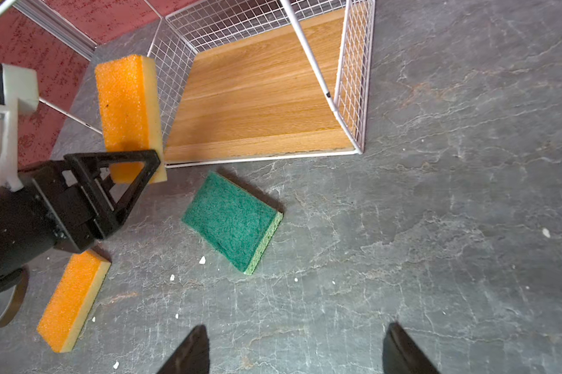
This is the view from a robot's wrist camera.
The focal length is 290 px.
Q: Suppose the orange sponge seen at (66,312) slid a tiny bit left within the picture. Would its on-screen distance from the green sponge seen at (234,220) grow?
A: Yes
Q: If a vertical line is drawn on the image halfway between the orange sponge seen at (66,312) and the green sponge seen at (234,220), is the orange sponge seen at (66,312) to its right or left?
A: Left
